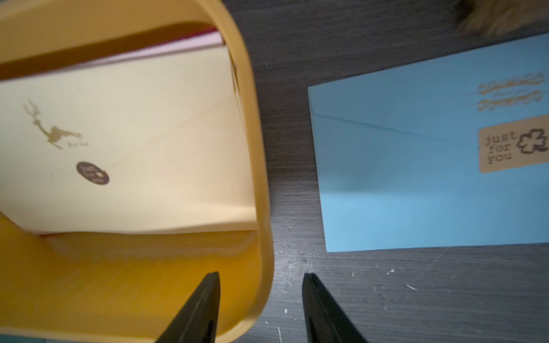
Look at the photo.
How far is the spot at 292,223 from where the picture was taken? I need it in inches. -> 5.8 inches
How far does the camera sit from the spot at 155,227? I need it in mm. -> 143 millimetres
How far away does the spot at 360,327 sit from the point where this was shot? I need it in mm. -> 151 millimetres
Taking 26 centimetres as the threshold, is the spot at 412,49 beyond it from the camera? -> no
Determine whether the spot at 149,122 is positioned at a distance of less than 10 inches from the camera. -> yes
